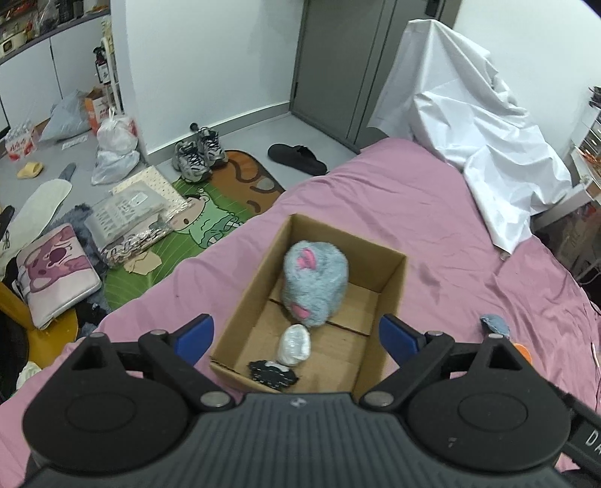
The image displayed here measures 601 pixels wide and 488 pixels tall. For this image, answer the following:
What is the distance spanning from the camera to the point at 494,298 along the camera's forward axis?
38.0cm

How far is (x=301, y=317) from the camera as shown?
0.295 meters

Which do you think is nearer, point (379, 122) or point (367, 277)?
point (367, 277)

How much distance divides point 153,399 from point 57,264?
0.951 metres

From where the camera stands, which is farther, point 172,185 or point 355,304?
point 172,185

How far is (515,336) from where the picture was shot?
33.8cm

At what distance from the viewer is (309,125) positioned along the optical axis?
144.8 centimetres

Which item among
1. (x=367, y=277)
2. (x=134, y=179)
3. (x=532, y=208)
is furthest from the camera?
(x=134, y=179)

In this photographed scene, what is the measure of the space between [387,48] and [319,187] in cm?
91.1

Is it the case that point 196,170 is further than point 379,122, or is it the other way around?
point 196,170

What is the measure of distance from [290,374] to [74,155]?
1590mm

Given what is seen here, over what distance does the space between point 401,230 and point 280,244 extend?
0.234 m

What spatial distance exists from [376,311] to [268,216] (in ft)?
0.711

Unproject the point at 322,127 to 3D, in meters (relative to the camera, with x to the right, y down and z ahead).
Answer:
(0.133, -0.666, 1.408)

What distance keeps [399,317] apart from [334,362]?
110 mm

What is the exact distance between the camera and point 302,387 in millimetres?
286

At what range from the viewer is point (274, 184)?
1112 millimetres

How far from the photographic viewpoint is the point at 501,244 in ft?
1.432

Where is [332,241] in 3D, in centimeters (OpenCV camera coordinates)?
(4.0, -1.1, 32.7)

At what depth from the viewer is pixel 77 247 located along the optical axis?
28.95 inches

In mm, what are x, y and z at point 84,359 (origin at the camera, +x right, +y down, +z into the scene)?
(-71, 36, 68)

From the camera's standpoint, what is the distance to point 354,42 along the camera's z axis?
0.987 meters

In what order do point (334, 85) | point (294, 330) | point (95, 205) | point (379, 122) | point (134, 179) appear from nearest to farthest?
1. point (294, 330)
2. point (379, 122)
3. point (95, 205)
4. point (134, 179)
5. point (334, 85)
